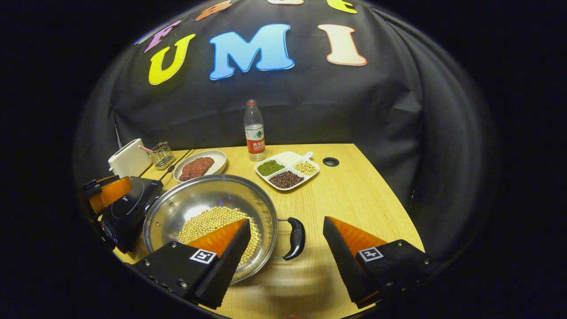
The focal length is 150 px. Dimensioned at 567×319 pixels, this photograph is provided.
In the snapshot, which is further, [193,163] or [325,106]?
[325,106]

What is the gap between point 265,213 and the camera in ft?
0.735

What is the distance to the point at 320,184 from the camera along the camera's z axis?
0.356 m

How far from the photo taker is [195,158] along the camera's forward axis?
476mm

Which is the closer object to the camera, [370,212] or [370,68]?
[370,212]

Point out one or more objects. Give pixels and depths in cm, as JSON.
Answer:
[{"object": "bench", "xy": [354, 195], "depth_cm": 30.7}, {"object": "bottle", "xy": [254, 130], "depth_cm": 42.3}]

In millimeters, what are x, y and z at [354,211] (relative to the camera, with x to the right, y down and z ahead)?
(151, 119, 265)

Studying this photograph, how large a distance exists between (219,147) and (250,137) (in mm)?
265

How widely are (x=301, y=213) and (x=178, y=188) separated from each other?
0.289m

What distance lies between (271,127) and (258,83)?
213 millimetres

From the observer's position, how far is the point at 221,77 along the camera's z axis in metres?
0.441

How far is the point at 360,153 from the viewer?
0.480 meters

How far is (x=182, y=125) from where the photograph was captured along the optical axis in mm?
541

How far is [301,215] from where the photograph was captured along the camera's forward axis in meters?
0.273

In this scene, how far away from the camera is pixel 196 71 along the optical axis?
1.311 ft

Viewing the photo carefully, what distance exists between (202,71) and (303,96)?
0.457m

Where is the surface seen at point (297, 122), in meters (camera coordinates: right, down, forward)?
(0.053, -0.181, 0.539)

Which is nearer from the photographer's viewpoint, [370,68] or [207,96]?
[370,68]
